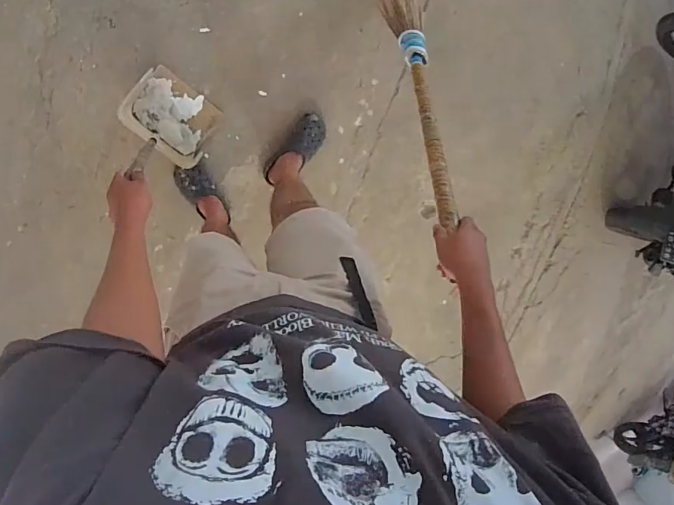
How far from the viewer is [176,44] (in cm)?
117.1

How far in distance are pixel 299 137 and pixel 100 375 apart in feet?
3.70

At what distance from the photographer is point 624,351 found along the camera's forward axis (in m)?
2.31

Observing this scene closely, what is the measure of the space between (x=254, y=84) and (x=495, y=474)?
1.25 m

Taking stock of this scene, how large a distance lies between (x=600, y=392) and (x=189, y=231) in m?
2.44

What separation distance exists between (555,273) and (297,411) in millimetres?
1833

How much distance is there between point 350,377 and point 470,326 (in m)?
0.26

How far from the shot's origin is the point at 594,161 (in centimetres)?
174.5

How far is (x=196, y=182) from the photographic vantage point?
1317 mm

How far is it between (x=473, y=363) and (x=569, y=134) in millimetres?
1451

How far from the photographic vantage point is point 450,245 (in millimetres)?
642

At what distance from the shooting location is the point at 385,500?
275 mm

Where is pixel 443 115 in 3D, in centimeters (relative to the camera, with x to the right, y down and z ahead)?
(36.0, -44.7, 146.7)

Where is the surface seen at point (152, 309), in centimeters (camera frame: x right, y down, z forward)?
(-20.9, 6.8, 49.7)

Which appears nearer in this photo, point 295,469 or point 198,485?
point 198,485

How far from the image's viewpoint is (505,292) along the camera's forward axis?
184.6cm

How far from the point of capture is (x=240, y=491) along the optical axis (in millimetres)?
244

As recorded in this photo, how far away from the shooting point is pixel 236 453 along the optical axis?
0.27 m

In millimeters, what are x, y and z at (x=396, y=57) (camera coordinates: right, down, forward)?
(195, -610, 1363)
